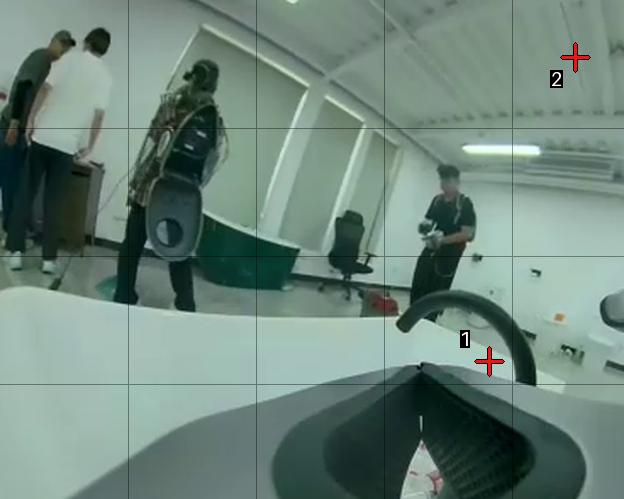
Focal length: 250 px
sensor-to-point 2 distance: 3.4 feet
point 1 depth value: 2.6 feet
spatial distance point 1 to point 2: 8.6 feet
